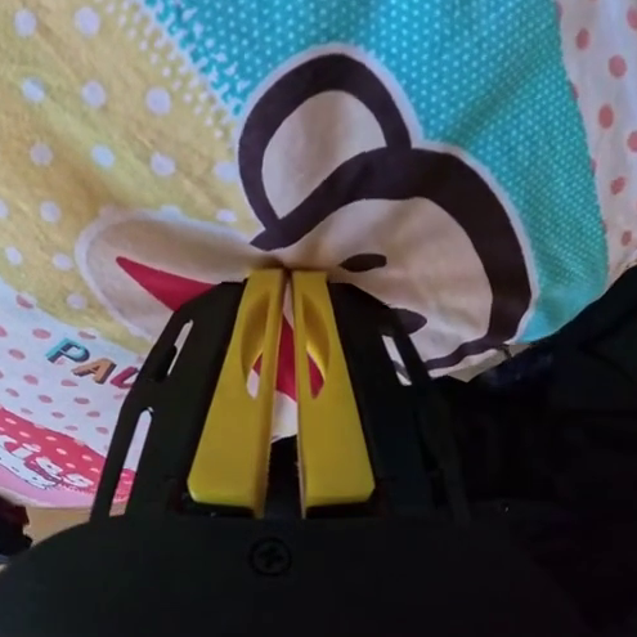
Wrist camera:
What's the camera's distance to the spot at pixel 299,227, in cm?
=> 14.5 cm
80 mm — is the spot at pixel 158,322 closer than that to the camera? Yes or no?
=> no
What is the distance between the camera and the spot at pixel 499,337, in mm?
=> 206 mm
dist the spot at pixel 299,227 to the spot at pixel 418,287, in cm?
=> 7.1 cm
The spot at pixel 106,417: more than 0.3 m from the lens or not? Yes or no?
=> no
